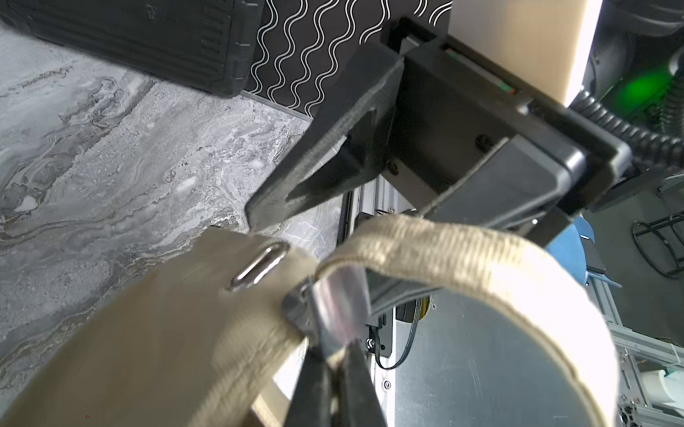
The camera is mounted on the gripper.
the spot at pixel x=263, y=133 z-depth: 23 inches
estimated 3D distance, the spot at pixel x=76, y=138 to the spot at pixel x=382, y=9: 19 inches
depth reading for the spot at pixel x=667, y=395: 26 inches
